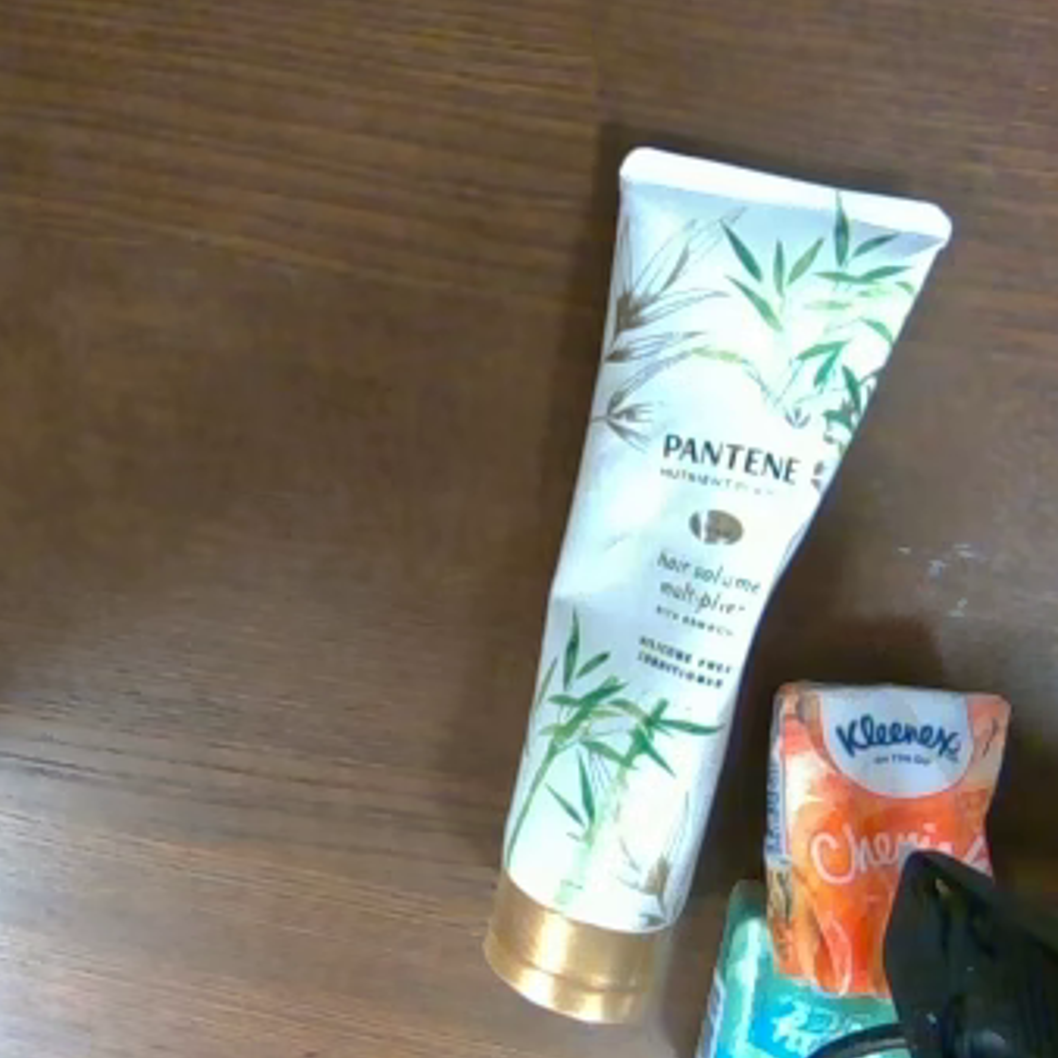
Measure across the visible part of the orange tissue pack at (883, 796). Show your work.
Physical size ~ 7.7 cm
Opposite edges: (865, 993), (893, 688)
Size in the image = sqrt((893 - 865)**2 + (993 - 688)**2) = 306 px
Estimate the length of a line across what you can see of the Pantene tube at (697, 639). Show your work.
Physical size ~ 21.3 cm
Opposite edges: (623, 1020), (789, 178)
Size in the image = sqrt((789 - 623)**2 + (1020 - 178)**2) = 858 px
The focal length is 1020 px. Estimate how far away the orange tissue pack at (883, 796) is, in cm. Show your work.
Depth = focal length * physical size / size in the image = 1020 * 7.7 / 306 = 25.7 cm
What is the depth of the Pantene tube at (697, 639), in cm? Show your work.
Depth = focal length * physical size / size in the image = 1020 * 21.3 / 858 = 25.3 cm
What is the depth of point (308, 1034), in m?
0.328
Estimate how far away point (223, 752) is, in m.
0.307
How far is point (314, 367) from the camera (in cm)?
27.4
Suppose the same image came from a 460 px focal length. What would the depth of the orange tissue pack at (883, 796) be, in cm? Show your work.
Depth = focal length * physical size / size in the image = 460 * 7.7 / 306 = 11.6 cm
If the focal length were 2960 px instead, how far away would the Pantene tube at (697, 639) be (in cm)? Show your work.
Depth = focal length * physical size / size in the image = 2960 * 21.3 / 858 = 73.5 cm
